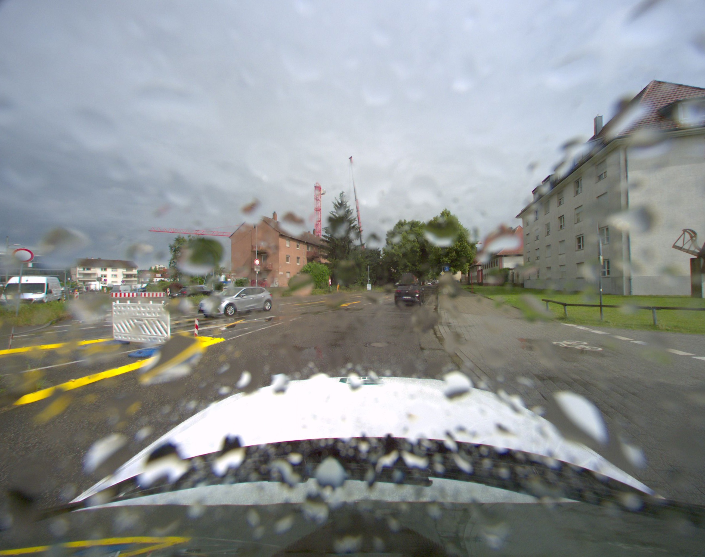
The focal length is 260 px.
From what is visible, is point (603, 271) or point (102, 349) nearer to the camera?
point (102, 349)

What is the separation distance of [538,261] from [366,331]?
3783 cm

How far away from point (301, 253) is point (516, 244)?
47.1 m

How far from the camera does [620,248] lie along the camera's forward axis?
789 inches

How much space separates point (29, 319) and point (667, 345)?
2086cm

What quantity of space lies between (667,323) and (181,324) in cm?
1478

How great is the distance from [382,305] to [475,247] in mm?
22345

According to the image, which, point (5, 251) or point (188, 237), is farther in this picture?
point (188, 237)

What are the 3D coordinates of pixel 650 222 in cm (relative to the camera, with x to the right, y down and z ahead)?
(2133, -394, 1920)

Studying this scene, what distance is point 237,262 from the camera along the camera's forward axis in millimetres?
43795

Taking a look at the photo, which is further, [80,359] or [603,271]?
[603,271]

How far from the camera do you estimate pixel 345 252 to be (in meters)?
48.4

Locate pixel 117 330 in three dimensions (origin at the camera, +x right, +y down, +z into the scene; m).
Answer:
(-6.20, 1.37, 6.82)

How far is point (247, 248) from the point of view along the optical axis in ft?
143

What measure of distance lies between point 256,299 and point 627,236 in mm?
26378

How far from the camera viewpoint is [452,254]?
33296 millimetres

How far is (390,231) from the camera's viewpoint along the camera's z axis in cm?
7047

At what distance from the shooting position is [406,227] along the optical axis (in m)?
69.9

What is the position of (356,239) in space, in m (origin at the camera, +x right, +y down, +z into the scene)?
(-0.17, -6.75, 48.43)

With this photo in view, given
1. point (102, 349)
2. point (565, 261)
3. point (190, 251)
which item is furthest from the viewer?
point (190, 251)

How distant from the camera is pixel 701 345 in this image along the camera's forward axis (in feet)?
19.6

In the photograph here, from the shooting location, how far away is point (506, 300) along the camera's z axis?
18626 millimetres

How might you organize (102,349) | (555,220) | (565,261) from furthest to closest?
(555,220)
(565,261)
(102,349)
